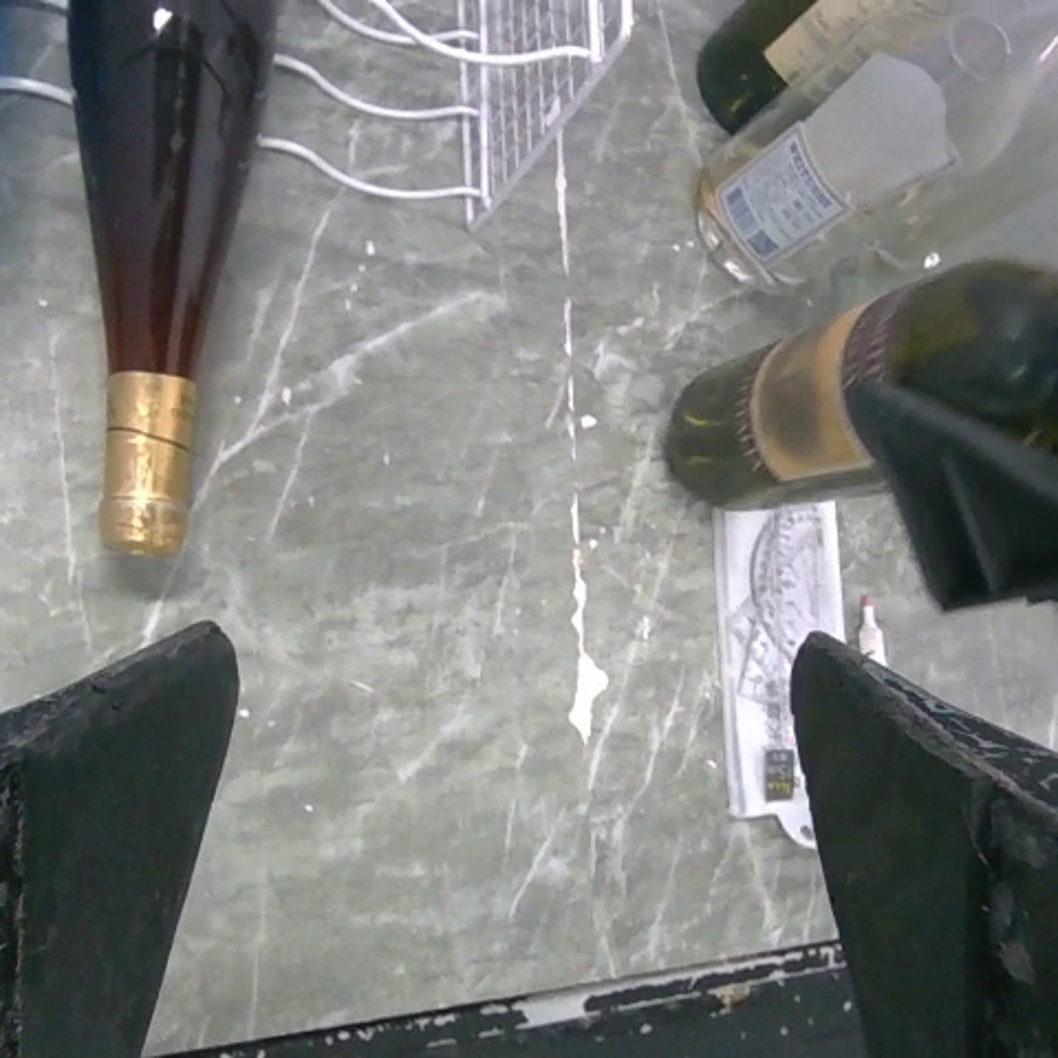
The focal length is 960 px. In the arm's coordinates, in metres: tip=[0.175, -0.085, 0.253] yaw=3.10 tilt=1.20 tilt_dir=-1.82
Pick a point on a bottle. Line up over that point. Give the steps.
Bottle: pixel (1010, 347)
Where the gripper would land: (218, 722)
Gap right in the image ≈ 0.178 m
Gap up in the image ≈ 0.107 m
Image right, in the arm's axes = (cos(yaw), sin(yaw)) = (cos(3.10), sin(3.10)) = (-0.999, 0.042)
Image up, in the arm's axes = (-sin(yaw), cos(yaw)) = (-0.042, -0.999)
Move = gap right × image right + gap up × image up = 0.178 × (-0.999, 0.042) + 0.107 × (-0.042, -0.999) = (-0.182, -0.099) m
Goal = tip + move = (0.175, -0.085) + (-0.182, -0.099) = (-0.007, -0.184) m
Distance to move = √((-0.182)² + (-0.099)²) = 0.207 m
Already lined up (within 0.02 m)? 0.207 ≥ 0.02, so no
